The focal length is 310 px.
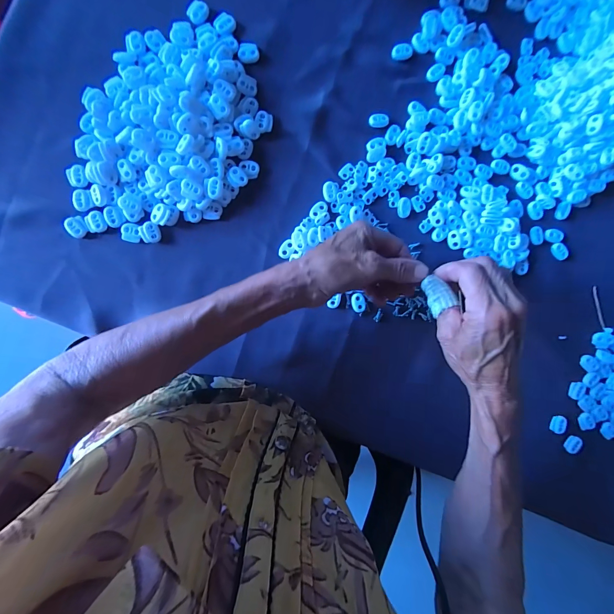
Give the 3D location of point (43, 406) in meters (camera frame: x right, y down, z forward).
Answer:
(-0.172, 0.065, 0.205)

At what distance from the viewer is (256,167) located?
13.49 inches

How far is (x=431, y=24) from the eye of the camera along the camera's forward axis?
13.50 inches

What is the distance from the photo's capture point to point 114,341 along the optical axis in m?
0.244

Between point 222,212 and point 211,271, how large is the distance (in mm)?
66

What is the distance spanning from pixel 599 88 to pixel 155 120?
0.476 m

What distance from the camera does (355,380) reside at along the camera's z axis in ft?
1.221

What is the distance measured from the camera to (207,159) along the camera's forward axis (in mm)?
325

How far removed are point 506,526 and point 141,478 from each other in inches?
11.49

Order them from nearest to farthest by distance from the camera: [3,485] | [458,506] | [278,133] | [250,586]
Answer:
[3,485]
[250,586]
[458,506]
[278,133]

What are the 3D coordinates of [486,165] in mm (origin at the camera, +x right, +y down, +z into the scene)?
(212, -168, 372)

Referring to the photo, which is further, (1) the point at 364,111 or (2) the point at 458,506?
(1) the point at 364,111

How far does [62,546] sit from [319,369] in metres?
0.258

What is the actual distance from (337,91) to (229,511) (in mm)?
412

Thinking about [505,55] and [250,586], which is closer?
[250,586]

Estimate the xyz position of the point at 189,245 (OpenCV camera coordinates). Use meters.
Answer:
(-0.129, -0.067, 0.347)

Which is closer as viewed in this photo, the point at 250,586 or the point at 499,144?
the point at 250,586

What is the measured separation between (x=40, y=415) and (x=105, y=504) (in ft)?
0.264

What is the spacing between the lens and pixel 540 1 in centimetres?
35.2

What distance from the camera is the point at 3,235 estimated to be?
12.77 inches

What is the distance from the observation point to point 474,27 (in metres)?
0.346

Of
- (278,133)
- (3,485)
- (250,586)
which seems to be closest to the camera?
(3,485)

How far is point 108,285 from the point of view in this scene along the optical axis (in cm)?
33.7
